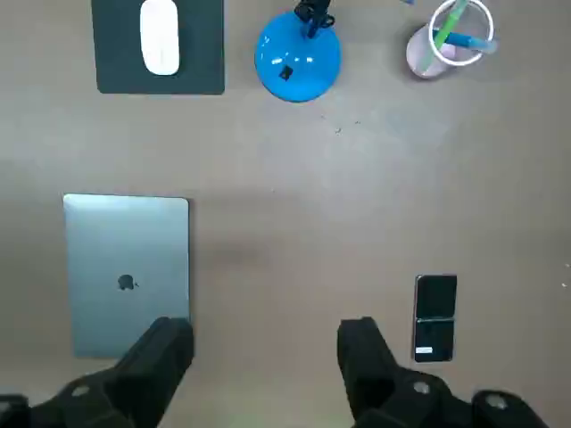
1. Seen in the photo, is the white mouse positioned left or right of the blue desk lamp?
Left
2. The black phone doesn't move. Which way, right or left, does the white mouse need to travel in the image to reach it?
Right
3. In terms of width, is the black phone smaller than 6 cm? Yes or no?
No
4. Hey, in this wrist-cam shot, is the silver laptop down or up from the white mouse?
Down
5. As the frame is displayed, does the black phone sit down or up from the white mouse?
Down
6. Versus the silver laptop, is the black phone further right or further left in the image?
Right
